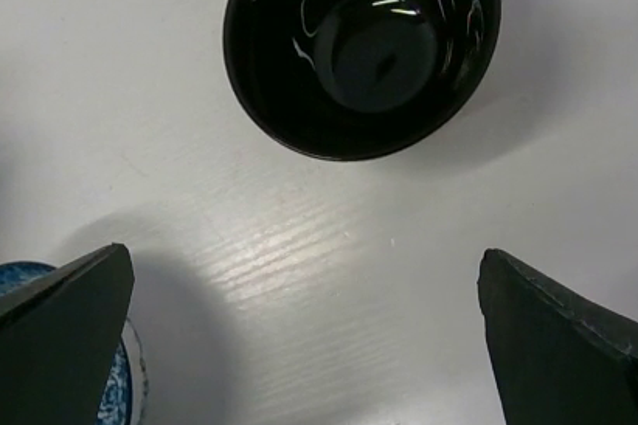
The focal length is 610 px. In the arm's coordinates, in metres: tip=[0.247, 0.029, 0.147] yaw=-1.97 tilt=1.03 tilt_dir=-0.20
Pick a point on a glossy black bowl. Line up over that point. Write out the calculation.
Glossy black bowl: pixel (364, 19)
Where the gripper would land: (413, 263)
Offset right in the image ≈ -0.017 m
Offset up in the image ≈ 0.112 m
Image right, in the arm's axes = (cos(yaw), sin(yaw)) = (cos(-1.97), sin(-1.97)) = (-0.389, -0.921)
Image up, in the arm's axes = (-sin(yaw), cos(yaw)) = (0.921, -0.389)
Move = offset right · image right + offset up · image up = -0.017 · (-0.389, -0.921) + 0.112 · (0.921, -0.389) = (0.110, -0.028) m
New position = tip + move = (0.247, 0.029) + (0.110, -0.028) = (0.357, 0.001) m
Length of the move = √(0.110² + (-0.028)²) = 0.114 m
Already lined up (within 0.02 m)? 0.114 ≥ 0.02, so no
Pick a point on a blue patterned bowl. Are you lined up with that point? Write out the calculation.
Blue patterned bowl: pixel (121, 404)
Where the gripper would land: (413, 263)
Offset right in the image ≈ -0.129 m
Offset up in the image ≈ -0.064 m
Image right, in the arm's axes = (cos(yaw), sin(yaw)) = (cos(-1.97), sin(-1.97)) = (-0.389, -0.921)
Image up, in the arm's axes = (-sin(yaw), cos(yaw)) = (0.921, -0.389)
Move = offset right · image right + offset up · image up = -0.129 · (-0.389, -0.921) + (-0.064) · (0.921, -0.389) = (-0.009, 0.144) m
New position = tip + move = (0.247, 0.029) + (-0.009, 0.144) = (0.238, 0.173) m
Length of the move = √((-0.009)² + 0.144²) = 0.144 m
Lined up (within 0.02 m)? 0.144 ≥ 0.02, so no
